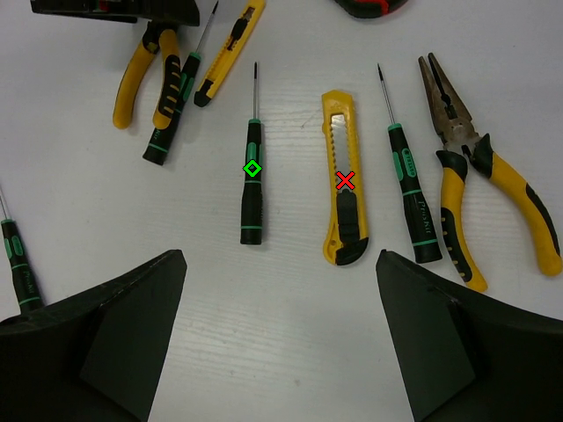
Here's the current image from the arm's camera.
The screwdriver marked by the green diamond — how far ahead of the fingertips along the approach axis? 11 cm
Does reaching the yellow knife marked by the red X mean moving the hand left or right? right
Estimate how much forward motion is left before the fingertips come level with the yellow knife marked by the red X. 10 cm
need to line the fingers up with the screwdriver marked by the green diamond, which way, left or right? left
